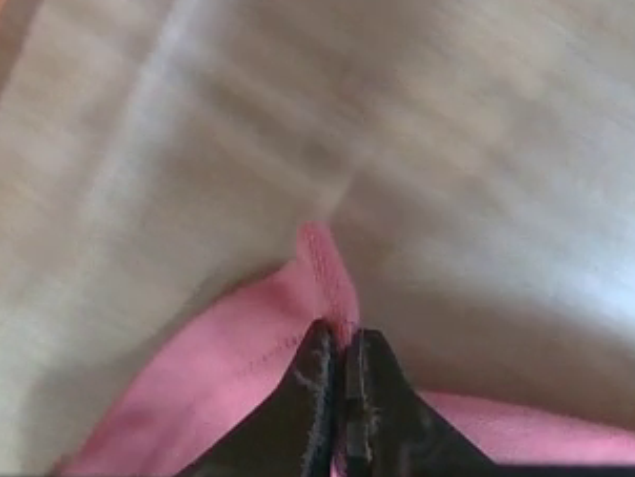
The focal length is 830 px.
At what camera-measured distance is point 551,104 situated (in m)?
0.144

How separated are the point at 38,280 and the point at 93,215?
0.020 meters

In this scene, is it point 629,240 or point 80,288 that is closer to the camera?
point 629,240

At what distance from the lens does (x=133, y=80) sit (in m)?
0.154

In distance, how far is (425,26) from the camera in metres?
0.142

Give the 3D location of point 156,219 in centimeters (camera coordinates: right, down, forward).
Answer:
(-3.1, -0.4, 16.5)

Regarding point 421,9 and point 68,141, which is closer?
point 421,9

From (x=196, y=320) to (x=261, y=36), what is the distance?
0.058 meters

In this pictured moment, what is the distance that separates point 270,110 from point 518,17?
0.047 m

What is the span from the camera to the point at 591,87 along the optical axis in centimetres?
14.1

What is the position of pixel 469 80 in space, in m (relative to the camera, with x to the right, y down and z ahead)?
(0.027, -0.028, 0.144)

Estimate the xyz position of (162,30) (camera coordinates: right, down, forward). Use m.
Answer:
(-0.027, -0.037, 0.149)

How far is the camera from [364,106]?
0.149 metres

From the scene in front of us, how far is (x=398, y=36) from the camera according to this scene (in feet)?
0.470

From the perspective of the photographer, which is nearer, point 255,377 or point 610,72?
point 610,72

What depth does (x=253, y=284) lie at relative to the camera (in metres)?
0.167

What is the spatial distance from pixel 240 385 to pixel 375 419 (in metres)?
0.073

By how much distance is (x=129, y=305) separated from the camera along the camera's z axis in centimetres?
17.4

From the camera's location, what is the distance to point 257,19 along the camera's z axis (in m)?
0.146

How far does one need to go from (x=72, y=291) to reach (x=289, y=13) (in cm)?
7.4
